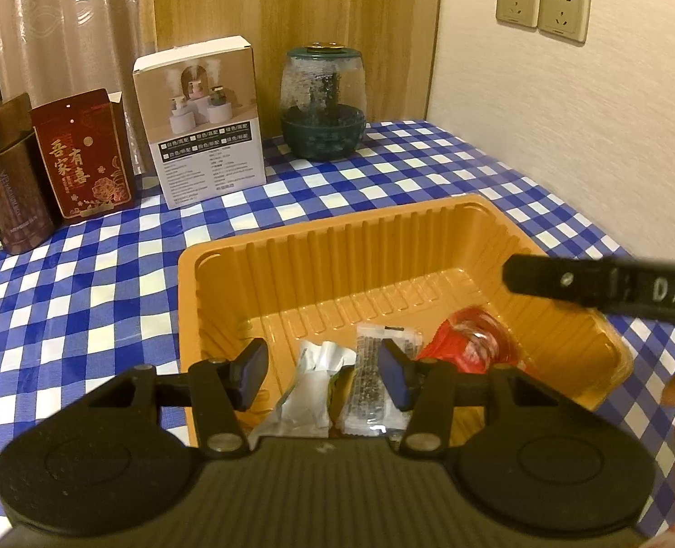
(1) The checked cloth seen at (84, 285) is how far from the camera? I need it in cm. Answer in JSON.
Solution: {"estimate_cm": 27.6}
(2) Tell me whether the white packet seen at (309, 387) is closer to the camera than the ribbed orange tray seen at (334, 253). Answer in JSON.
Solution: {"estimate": true}
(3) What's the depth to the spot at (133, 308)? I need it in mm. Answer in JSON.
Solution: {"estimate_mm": 266}
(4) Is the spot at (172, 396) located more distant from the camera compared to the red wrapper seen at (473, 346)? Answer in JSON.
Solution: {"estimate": false}
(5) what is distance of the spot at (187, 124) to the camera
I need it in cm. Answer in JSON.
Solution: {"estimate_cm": 32.4}
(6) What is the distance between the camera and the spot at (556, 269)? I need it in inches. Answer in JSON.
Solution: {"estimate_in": 5.7}
